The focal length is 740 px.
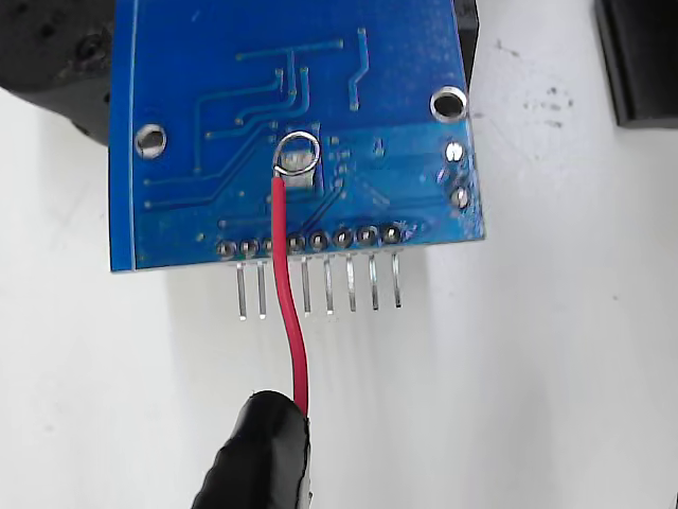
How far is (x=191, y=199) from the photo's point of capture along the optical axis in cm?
16.5

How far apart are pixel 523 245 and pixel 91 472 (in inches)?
6.88

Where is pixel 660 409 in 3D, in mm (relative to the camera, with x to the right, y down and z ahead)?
(103, 52, 223)

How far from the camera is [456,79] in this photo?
16.2 centimetres

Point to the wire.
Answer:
(285, 296)

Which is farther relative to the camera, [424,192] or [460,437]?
[460,437]

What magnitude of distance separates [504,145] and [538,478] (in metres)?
0.11

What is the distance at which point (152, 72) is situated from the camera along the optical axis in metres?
0.17

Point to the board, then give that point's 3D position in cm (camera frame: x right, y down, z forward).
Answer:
(212, 64), at (-3.5, -4.7, 16.8)

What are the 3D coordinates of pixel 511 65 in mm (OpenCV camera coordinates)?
(53, -67, 242)

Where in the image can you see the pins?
(328, 283)

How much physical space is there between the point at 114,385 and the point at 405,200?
0.14 m

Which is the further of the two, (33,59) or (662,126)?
(662,126)

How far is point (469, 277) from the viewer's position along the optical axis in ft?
0.77

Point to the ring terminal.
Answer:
(297, 153)

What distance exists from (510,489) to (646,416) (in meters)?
0.05

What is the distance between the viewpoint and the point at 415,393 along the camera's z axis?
23.4cm

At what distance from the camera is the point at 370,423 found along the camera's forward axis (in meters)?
0.23

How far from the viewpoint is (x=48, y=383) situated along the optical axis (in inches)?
9.78

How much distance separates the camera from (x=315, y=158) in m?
0.16
